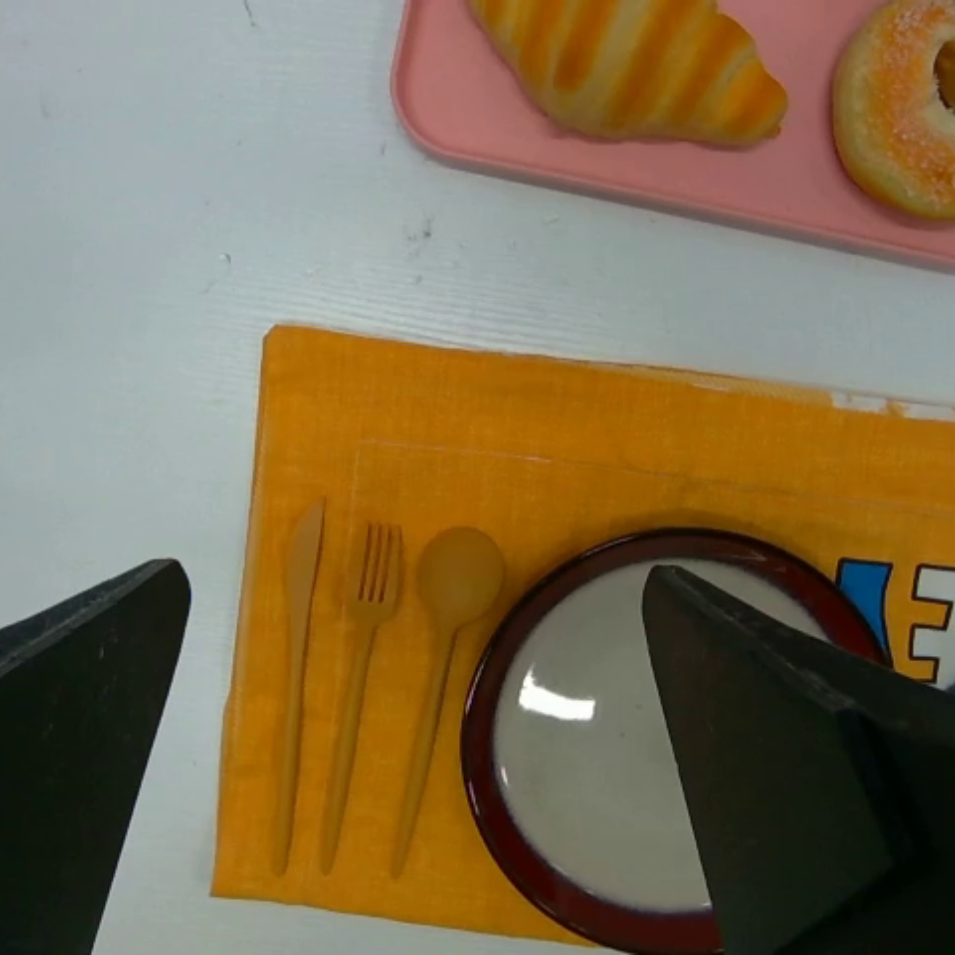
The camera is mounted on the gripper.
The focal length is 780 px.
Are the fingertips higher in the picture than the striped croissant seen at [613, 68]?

No.

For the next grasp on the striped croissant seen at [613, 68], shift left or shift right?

Right.

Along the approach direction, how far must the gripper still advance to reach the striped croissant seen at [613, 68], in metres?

About 0.254 metres.

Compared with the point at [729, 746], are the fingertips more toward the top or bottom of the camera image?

Top.

